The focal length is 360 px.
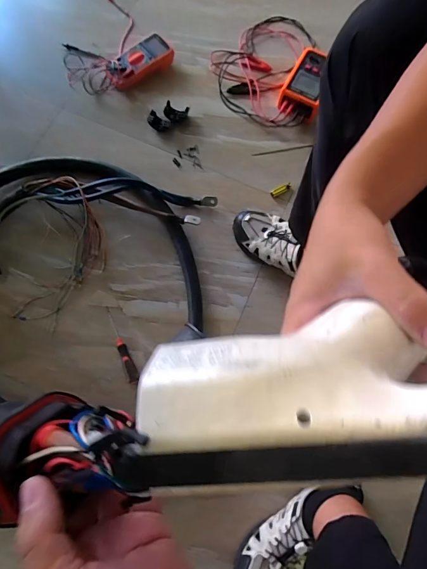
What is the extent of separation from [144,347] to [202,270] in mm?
206

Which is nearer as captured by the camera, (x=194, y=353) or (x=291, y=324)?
(x=194, y=353)

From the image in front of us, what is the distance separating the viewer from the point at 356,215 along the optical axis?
24.5 centimetres

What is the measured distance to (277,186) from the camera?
87.5 cm

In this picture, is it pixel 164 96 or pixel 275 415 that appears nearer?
pixel 275 415

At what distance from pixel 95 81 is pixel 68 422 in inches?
37.89

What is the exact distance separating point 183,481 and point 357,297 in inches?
5.83

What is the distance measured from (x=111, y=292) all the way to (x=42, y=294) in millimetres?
145

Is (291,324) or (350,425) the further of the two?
(291,324)

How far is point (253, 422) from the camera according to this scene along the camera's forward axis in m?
0.156

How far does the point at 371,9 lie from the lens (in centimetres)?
36.3

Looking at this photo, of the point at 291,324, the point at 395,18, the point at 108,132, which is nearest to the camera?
the point at 291,324

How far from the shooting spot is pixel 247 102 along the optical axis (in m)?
0.947

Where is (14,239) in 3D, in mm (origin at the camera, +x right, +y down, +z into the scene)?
(-441, -101, 809)

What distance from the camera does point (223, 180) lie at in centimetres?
87.7

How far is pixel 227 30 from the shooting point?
1017 millimetres

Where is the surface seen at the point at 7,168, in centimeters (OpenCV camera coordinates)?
(-47.8, -27.1, 84.9)

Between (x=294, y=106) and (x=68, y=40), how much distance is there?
2.124 feet

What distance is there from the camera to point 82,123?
35.79 inches

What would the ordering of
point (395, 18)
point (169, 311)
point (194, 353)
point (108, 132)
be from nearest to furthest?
point (194, 353), point (395, 18), point (169, 311), point (108, 132)

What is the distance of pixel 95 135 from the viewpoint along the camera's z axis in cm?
88.0

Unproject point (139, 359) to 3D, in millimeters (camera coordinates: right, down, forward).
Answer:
(-149, 151, 735)

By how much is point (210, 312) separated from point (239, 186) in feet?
1.054
